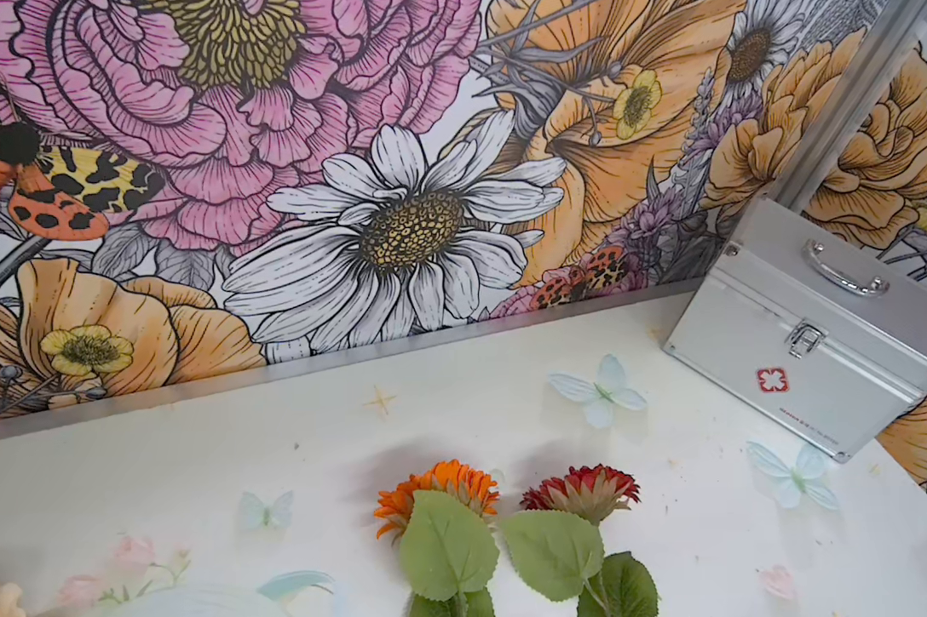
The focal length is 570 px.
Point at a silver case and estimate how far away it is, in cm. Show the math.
Pixel: (856, 349)
Edges: (713, 267), (920, 398)
Apparent span = √((920 - 713)² + (398 - 267)²) = 245 px
Physical span ≈ 25.3 cm
Depth = focal length · physical span / apparent span = 570 · 25.3 / 245 = 58.9 cm
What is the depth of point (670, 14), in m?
0.53
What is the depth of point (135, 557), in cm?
42.4
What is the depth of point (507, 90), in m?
0.49
